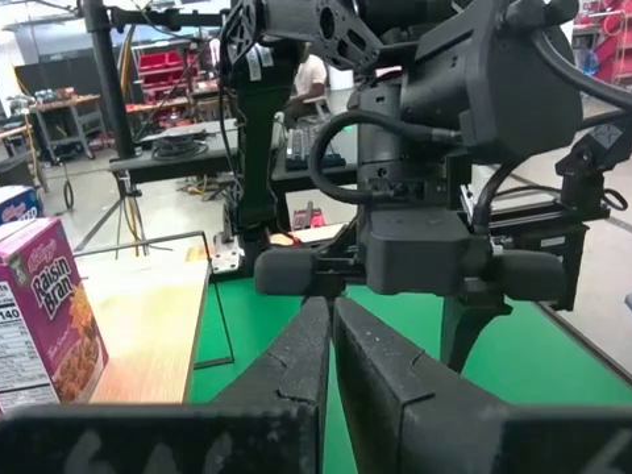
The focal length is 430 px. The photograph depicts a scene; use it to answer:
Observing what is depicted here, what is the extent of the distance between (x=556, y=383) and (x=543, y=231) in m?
0.424

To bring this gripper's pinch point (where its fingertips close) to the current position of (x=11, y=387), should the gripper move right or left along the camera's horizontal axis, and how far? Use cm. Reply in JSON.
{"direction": "left", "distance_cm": 18.9}

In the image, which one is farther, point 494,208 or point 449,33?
point 494,208

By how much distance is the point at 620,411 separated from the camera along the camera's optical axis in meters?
0.037

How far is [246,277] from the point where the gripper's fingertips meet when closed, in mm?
650

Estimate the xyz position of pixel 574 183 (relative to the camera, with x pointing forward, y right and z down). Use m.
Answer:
(0.796, 0.468, -0.096)

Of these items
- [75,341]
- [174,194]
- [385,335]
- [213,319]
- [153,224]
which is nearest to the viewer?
[385,335]

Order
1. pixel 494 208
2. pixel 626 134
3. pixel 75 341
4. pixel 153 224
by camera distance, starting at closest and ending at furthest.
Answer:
1. pixel 75 341
2. pixel 626 134
3. pixel 494 208
4. pixel 153 224

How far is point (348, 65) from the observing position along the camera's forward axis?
0.266 meters

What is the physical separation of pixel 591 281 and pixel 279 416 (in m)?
2.787

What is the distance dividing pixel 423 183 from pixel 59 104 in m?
5.308

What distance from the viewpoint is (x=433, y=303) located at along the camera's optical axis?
0.613 meters

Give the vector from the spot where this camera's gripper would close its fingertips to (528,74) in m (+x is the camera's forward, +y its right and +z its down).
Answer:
(0.086, 0.091, -0.093)

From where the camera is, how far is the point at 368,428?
0.245ft

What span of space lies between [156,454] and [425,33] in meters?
0.263

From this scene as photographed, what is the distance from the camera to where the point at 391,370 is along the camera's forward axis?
68 mm

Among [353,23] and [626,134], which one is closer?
[353,23]

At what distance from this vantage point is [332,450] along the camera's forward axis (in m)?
0.401

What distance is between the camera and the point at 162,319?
1.220ft

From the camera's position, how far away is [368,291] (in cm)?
65.7

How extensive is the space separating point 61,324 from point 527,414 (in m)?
0.296

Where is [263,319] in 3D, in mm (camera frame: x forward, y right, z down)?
(617, -76, 120)

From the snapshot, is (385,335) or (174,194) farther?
(174,194)

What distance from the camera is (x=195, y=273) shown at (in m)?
0.447

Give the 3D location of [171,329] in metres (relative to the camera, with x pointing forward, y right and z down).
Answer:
(0.355, -0.123, 0.079)

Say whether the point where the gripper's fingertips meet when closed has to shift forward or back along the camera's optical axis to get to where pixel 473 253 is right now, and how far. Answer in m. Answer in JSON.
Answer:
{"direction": "forward", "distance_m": 0.106}

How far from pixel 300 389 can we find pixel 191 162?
109.7cm
